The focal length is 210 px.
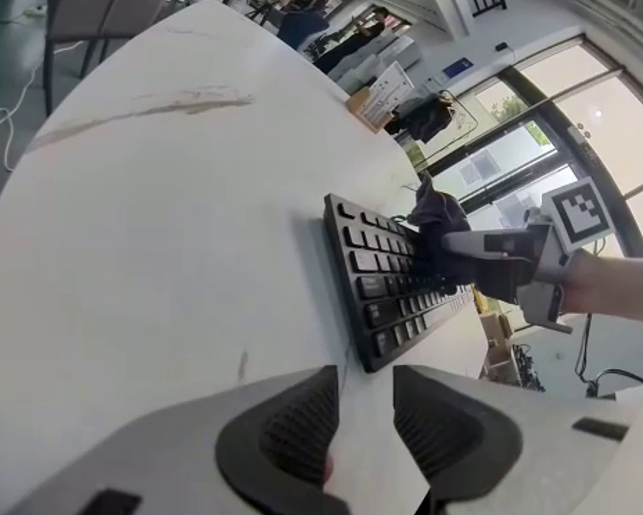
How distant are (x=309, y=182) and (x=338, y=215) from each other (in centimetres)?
5.3

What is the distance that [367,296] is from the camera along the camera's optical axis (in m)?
0.131

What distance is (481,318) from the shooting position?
1.681 m

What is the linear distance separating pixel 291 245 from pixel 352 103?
41.9 centimetres

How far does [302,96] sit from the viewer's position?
0.263 meters

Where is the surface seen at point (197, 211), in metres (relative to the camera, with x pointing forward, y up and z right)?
(0.103, 0.023, -0.064)

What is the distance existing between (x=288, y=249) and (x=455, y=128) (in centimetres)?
367.6

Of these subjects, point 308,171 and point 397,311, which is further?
point 308,171

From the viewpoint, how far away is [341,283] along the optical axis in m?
0.148

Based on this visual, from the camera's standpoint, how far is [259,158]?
0.494ft

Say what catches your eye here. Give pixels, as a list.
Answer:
- table (136,236)

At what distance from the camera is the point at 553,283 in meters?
0.129

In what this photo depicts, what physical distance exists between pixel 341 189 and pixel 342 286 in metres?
0.122

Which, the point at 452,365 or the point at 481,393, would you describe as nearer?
the point at 481,393

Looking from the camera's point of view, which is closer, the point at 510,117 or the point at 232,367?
the point at 232,367

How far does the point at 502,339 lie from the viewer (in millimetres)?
1473

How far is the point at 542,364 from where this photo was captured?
1302 mm

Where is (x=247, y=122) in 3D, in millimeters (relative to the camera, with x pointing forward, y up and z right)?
(159, 110, -65)
